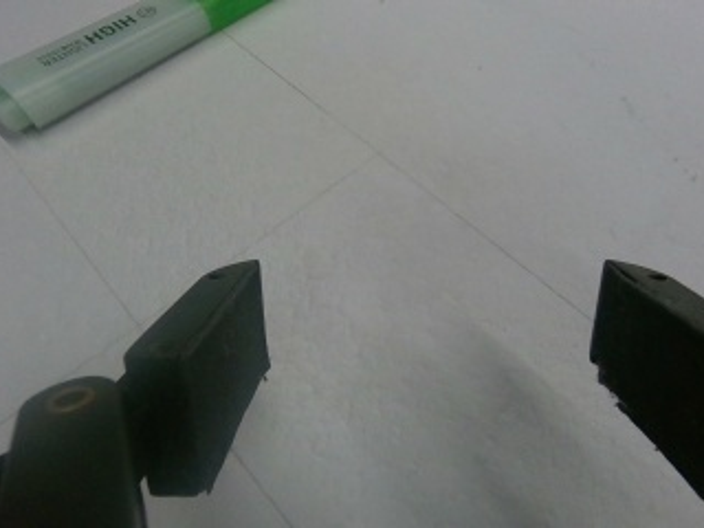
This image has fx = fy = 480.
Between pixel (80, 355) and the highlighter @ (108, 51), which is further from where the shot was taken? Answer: highlighter @ (108, 51)
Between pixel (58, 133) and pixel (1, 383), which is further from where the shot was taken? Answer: pixel (58, 133)
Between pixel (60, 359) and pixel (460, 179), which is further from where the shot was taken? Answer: pixel (460, 179)
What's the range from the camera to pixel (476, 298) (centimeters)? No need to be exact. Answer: 14
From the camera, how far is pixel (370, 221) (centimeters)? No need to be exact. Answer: 15
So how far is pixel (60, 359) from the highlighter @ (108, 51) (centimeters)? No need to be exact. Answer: 11
